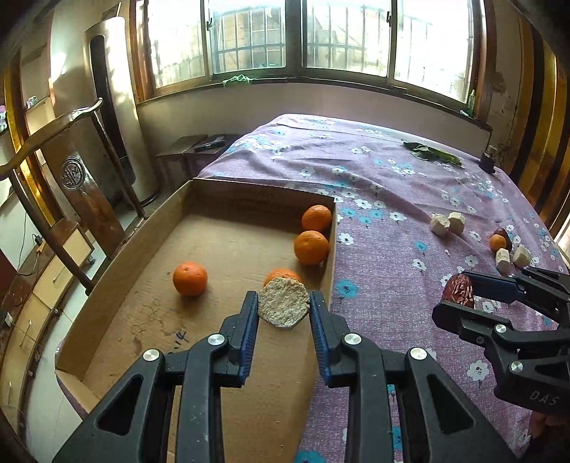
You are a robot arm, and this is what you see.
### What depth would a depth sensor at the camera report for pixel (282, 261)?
Around 9.1 inches.

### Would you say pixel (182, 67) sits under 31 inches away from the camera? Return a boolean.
False

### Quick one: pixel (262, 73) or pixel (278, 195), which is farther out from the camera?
Pixel (262, 73).

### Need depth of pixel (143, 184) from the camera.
Around 61.5 inches.

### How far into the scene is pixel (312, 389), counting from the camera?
Around 4.4 inches.

